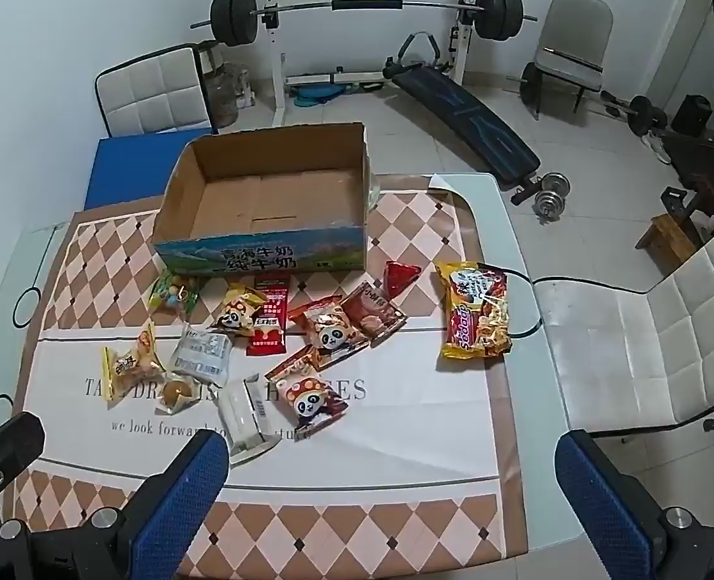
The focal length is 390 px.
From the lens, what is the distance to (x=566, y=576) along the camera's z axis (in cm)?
86.1

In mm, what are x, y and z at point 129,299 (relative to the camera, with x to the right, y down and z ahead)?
(-405, 10, 616)

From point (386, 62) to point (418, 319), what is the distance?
198.9 cm

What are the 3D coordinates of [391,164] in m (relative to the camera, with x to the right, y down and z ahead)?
(0.156, -0.599, 1.812)

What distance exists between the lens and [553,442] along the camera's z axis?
0.469 meters

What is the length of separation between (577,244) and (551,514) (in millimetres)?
1437

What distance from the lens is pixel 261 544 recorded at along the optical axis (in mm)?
416

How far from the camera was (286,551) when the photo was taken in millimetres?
411

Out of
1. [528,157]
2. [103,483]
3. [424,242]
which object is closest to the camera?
[103,483]

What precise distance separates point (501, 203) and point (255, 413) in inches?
22.13

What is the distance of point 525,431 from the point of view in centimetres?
48.0

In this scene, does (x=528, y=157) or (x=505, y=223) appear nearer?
(x=505, y=223)

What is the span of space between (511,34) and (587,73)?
1.847 ft

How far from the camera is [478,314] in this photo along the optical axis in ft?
1.756

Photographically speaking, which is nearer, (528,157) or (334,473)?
(334,473)

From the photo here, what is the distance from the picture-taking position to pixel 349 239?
55.2 cm

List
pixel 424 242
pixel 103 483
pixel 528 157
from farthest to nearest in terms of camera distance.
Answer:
pixel 528 157, pixel 424 242, pixel 103 483

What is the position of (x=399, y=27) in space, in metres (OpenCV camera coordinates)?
(0.198, -1.469, 1.833)

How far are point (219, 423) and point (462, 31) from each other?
2053 mm

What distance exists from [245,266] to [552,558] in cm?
120.1

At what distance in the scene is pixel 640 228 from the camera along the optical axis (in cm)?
160.7

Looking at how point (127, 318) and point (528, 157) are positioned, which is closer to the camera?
point (127, 318)

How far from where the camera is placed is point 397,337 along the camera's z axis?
563 mm
